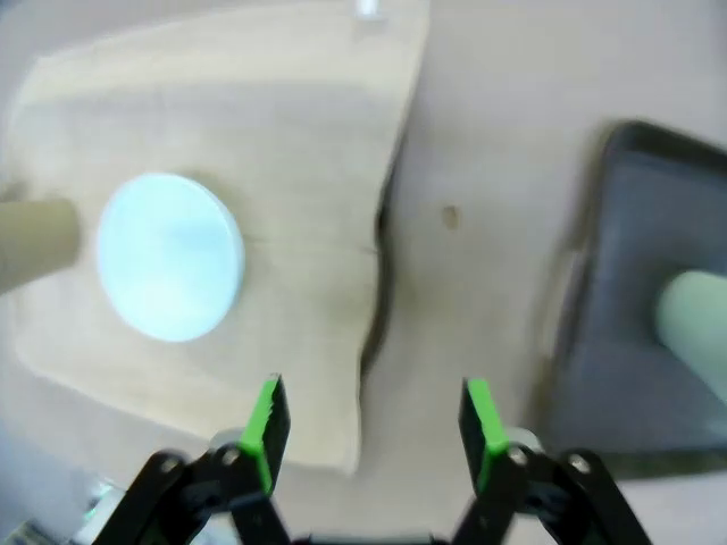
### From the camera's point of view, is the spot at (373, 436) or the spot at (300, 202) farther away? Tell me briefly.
That's the spot at (373, 436).

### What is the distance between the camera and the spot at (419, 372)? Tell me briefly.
Roughly 0.311 meters.

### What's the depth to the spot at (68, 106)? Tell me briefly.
It's 0.284 meters away.

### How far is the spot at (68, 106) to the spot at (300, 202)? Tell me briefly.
Around 0.249 meters.

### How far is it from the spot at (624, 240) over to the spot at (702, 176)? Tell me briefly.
About 0.092 meters apart.

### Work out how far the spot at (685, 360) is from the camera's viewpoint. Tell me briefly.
Maybe 0.231 meters.

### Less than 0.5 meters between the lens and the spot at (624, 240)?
yes

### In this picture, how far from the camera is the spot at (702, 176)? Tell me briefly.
It's about 0.237 meters away.

